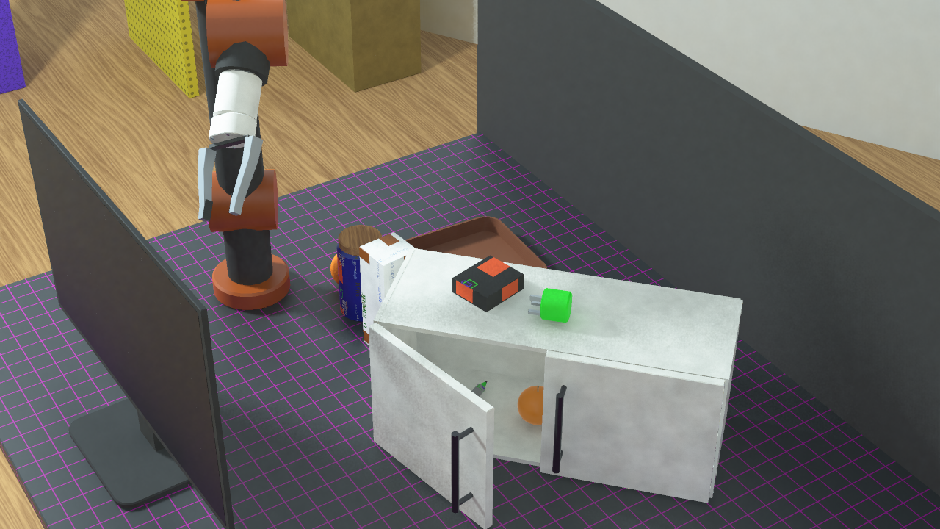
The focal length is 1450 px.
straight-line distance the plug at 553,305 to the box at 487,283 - 0.11 metres.
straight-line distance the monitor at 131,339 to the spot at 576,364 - 0.62 metres.
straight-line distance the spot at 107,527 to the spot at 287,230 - 0.77 metres.
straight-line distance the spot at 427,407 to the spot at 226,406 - 0.40 metres.
